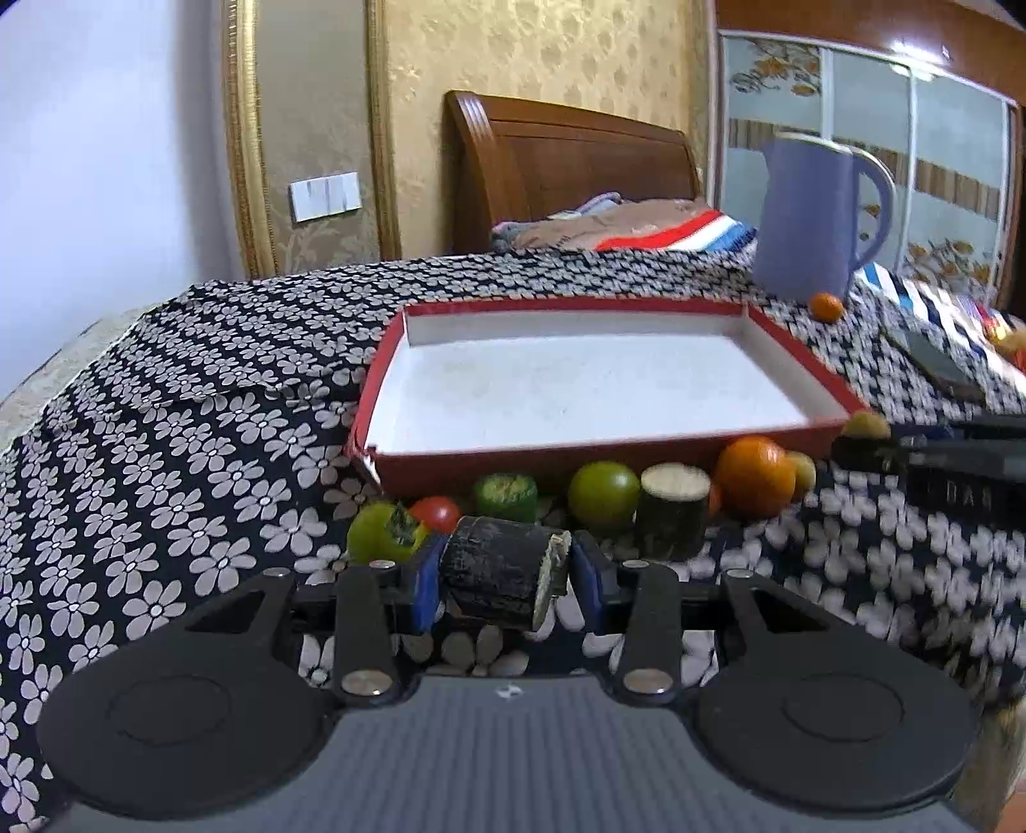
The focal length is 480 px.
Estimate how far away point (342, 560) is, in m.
0.20
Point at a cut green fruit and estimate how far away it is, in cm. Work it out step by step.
Location: (506, 495)
Endpoints: (474, 493), (538, 500)
Span in pixels = √((538 − 474)² + (500 − 493)²) = 64 px
Physical span ≈ 3.0 cm
Distance = focal length × physical span ÷ span in pixels = 480 × 3.0 ÷ 64 = 22.5 cm
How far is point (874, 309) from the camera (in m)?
0.55
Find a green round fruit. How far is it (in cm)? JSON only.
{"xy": [605, 488], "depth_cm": 21.6}
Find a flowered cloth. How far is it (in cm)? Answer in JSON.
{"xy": [192, 448], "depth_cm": 28.8}
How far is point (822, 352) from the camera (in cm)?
39.8
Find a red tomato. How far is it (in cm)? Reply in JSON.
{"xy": [436, 512], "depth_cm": 21.6}
